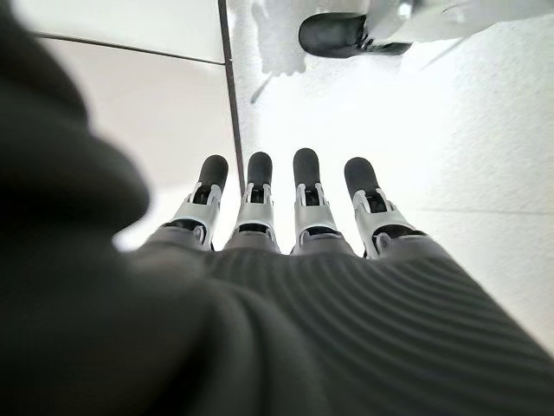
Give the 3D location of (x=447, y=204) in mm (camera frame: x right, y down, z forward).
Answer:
(314, -8, 422)

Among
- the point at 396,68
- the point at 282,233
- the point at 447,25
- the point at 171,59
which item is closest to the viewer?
the point at 447,25

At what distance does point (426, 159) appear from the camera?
1.331 ft

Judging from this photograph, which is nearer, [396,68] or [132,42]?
[132,42]

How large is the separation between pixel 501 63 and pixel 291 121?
29.1 cm

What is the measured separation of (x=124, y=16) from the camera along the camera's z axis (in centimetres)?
22.3

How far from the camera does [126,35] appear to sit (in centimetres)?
22.9

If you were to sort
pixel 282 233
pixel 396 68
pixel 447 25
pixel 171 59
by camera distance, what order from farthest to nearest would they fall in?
pixel 282 233
pixel 396 68
pixel 171 59
pixel 447 25

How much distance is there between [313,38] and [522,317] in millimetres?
589

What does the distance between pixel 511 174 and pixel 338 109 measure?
273 mm

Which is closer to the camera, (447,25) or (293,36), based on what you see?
(447,25)

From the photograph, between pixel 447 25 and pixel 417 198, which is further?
pixel 417 198

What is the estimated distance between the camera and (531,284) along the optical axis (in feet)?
1.387

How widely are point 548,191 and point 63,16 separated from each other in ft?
2.020

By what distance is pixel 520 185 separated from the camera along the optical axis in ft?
1.251

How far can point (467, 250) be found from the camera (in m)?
0.439

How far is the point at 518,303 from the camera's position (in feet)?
1.446

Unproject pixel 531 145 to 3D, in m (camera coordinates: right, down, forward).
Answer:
(0.397, -0.092, 0.361)

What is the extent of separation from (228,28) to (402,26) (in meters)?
0.273

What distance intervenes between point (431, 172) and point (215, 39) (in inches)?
14.75

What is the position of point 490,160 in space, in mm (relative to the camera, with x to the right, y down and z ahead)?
(351, -73, 382)

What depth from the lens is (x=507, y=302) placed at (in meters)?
0.447

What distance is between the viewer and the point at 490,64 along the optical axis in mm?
342
